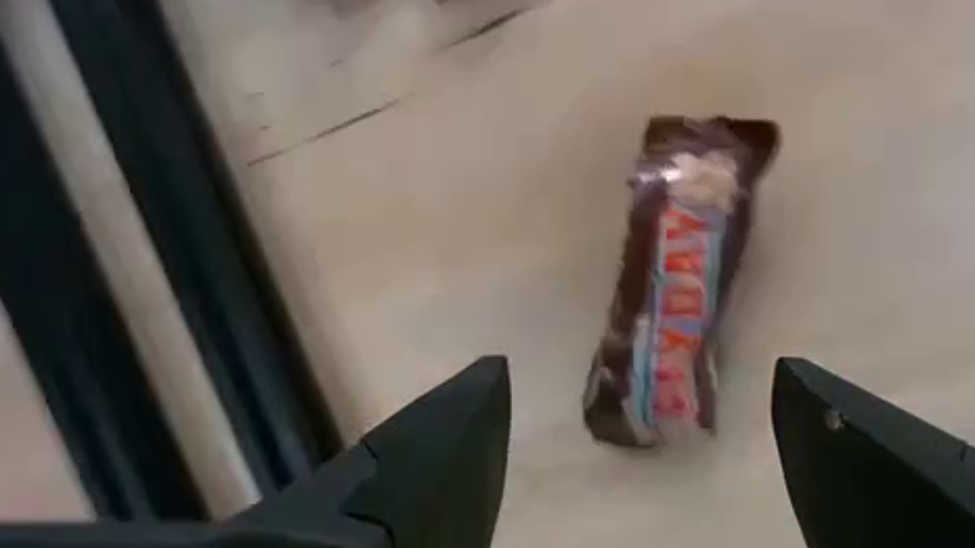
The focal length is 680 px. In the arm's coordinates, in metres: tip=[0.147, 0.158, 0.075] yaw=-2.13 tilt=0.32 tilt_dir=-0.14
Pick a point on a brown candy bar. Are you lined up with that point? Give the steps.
Brown candy bar: pixel (674, 282)
Where the gripper would land: (661, 338)
Error right in the picture: about 0.003 m
Error up in the picture: about 0.015 m
Picture right, in the arm's axes = (cos(yaw), sin(yaw)) = (cos(-2.13), sin(-2.13)) = (-0.531, -0.848)
Picture up, in the arm's axes = (-sin(yaw), cos(yaw)) = (0.848, -0.531)
Move = error right * picture right + error up * picture up = 0.003 * (-0.531, -0.848) + 0.015 * (0.848, -0.531) = (0.011, -0.011) m
Goal = tip + move = (0.147, 0.158) + (0.011, -0.011) = (0.158, 0.147) m
Distance to move = sqrt(0.011^2 + (-0.011)^2) = 0.016 m
Lined up (within 0.02 m)? 0.016 < 0.02, so yes
